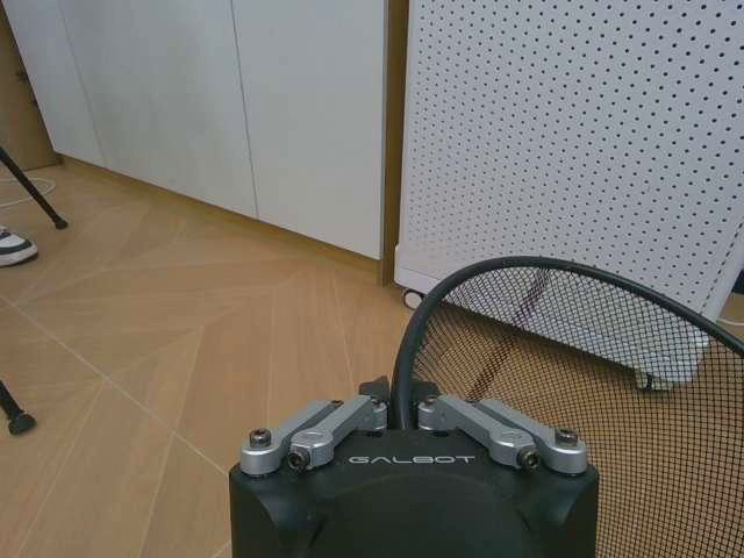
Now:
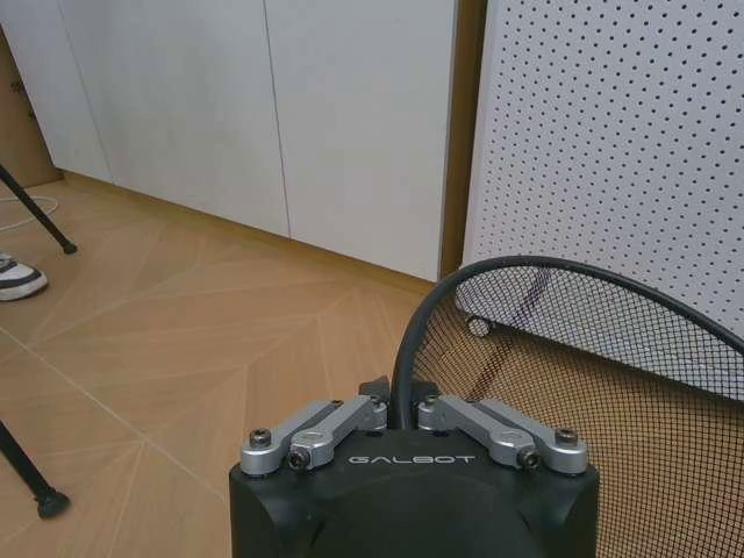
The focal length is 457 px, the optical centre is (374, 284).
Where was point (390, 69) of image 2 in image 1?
[335, 68]
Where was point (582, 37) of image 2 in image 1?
[480, 44]
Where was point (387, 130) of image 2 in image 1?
[335, 122]
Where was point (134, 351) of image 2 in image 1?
[107, 311]
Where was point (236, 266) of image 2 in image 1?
[209, 244]
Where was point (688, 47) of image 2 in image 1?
[558, 55]
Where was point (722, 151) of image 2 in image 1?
[590, 144]
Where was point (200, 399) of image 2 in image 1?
[158, 350]
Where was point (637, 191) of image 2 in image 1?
[529, 177]
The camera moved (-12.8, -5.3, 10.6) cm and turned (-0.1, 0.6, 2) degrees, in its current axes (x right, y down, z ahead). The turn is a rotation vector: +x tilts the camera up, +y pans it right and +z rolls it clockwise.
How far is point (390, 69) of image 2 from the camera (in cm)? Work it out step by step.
Match in image 1: (335, 68)
Lens distortion: small
Without the rotation = (335, 68) rotated by (0.1, -0.6, -2) degrees = (323, 68)
Parallax in x = 323 - 390 = -67 px
Pixels from centre = 323 - 374 = -51 px
Depth = (focal length * move right - pixels from centre * move ahead) / parallax = (457 * (-12.8) - (-51) * 10.6) / (-67) = (-5849.6 - (-540.6)) / (-67) = -5309 / (-67) = 79.2 cm
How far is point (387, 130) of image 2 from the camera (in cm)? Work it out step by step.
Match in image 1: (335, 122)
Lens distortion: small
Without the rotation = (335, 122) rotated by (0.1, -0.6, -2) degrees = (324, 122)
Parallax in x = 324 - 387 = -63 px
Pixels from centre = 324 - 374 = -50 px
Depth = (focal length * move right - pixels from centre * move ahead) / parallax = (457 * (-12.8) - (-50) * 10.6) / (-63) = (-5849.6 - (-530)) / (-63) = -5319.6 / (-63) = 84.4 cm
